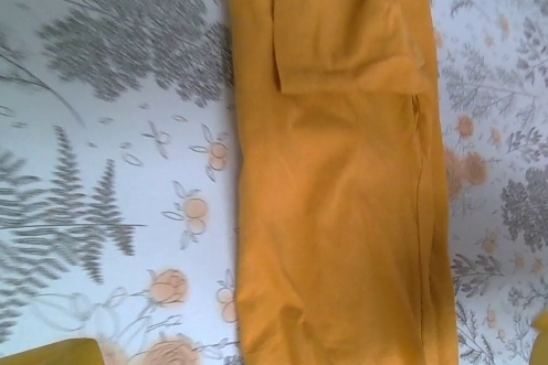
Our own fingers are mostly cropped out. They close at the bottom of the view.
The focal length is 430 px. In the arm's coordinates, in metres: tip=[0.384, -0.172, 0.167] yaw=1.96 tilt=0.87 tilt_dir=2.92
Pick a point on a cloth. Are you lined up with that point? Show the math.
Cloth: pixel (345, 296)
Spot straight below the gripper: (150, 323)
Error right in the image ≈ 0.116 m
Error up in the image ≈ 0.011 m
Image right, in the arm's axes = (cos(yaw), sin(yaw)) = (cos(1.96), sin(1.96)) = (-0.379, 0.925)
Image up, in the arm's axes = (-sin(yaw), cos(yaw)) = (-0.925, -0.379)
Move = error right × image right + error up × image up = 0.116 × (-0.379, 0.925) + 0.011 × (-0.925, -0.379) = (-0.054, 0.103) m
Goal = tip + move = (0.384, -0.172) + (-0.054, 0.103) = (0.330, -0.069) m
Length of the move = √((-0.054)² + 0.103²) = 0.116 m
Lined up (within 0.02 m)? 0.116 ≥ 0.02, so no
